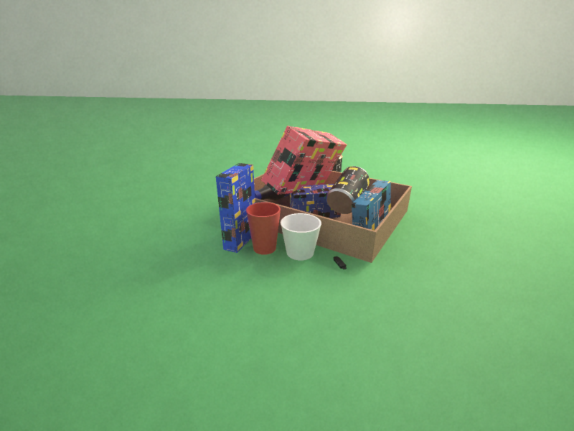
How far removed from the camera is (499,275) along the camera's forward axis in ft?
2.090

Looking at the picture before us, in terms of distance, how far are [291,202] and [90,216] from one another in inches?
21.66

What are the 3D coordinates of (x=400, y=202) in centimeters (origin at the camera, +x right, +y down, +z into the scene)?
(28.2, -3.1, 78.7)

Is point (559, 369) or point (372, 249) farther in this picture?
point (372, 249)

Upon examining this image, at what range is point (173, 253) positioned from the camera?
0.708m

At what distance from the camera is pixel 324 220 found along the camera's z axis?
2.294 feet

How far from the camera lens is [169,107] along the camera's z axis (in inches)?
105.39

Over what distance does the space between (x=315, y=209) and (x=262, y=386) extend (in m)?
0.491

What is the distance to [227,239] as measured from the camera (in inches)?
27.62

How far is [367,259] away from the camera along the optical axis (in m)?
0.678

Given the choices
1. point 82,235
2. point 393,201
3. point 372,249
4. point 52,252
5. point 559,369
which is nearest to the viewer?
point 559,369

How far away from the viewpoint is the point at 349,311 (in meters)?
0.548

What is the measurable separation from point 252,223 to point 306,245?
0.398ft

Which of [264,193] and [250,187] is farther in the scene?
[264,193]

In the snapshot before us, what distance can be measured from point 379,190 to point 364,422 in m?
0.510

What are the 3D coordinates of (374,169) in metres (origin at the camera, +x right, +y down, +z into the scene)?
(0.337, -0.179, 1.230)

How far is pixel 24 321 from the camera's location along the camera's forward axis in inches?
20.74

